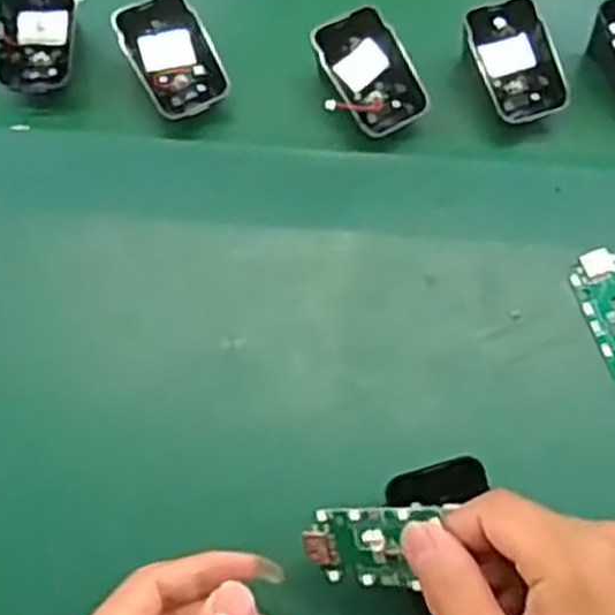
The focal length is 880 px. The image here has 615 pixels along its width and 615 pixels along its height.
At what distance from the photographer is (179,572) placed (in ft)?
1.151

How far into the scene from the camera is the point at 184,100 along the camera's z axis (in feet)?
1.610

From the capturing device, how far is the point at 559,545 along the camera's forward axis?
0.306 m

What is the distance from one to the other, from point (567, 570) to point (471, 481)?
8.3 cm

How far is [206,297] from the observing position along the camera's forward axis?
17.41 inches

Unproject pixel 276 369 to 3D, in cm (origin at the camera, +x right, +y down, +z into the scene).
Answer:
(-1.5, 2.8, 43.8)

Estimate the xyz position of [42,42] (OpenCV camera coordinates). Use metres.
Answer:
(-0.152, -0.153, 0.489)

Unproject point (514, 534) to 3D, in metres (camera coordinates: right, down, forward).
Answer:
(0.071, 0.077, 0.320)

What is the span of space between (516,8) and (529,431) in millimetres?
231

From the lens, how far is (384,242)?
0.452 meters

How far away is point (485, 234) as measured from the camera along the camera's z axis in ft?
1.510

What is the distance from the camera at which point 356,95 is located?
484 millimetres

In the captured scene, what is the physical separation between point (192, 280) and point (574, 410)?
0.637 ft

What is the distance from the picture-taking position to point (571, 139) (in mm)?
491

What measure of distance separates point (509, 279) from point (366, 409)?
0.326 ft

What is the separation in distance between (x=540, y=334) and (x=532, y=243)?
4.9 centimetres

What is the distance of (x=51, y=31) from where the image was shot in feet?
1.615
